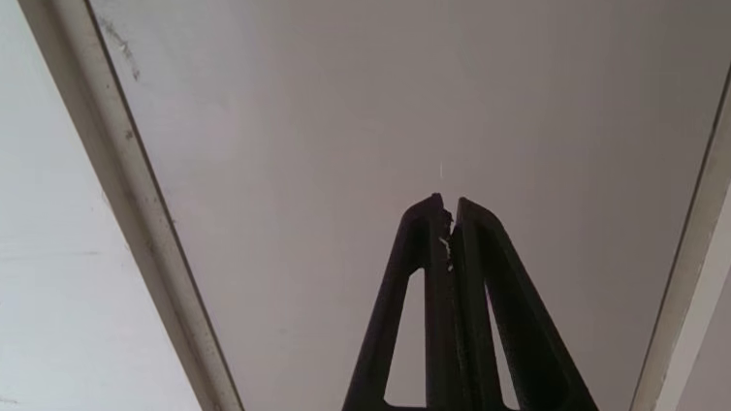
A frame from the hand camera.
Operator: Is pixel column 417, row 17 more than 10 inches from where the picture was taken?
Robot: yes
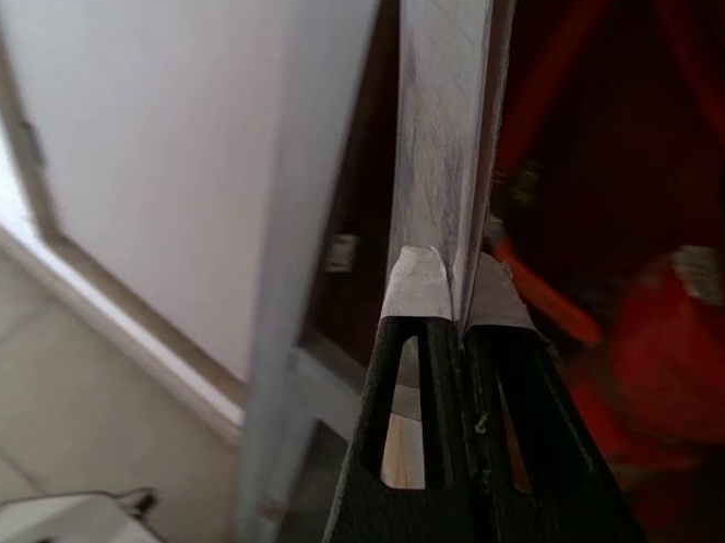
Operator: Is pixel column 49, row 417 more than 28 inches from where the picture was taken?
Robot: yes
